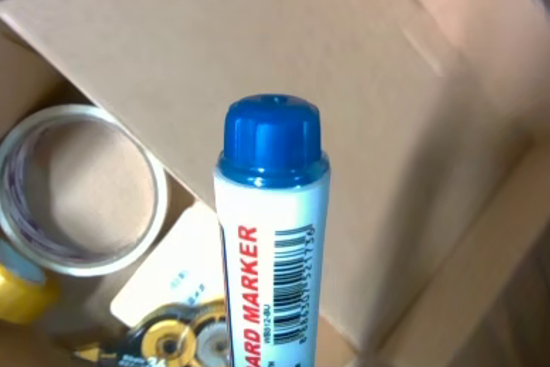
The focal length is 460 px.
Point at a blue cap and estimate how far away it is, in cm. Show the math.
Position in the image: (274, 157)
Endpoints: (224, 141), (319, 141)
Size in pixels = 319 − 224 = 95 px
Real size ≈ 1.2 cm
Distance from the camera = focal length × real size / size in pixels = 460 × 1.2 / 95 = 5.8 cm
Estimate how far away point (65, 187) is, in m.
0.261
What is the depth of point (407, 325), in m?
0.194
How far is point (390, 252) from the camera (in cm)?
19.6
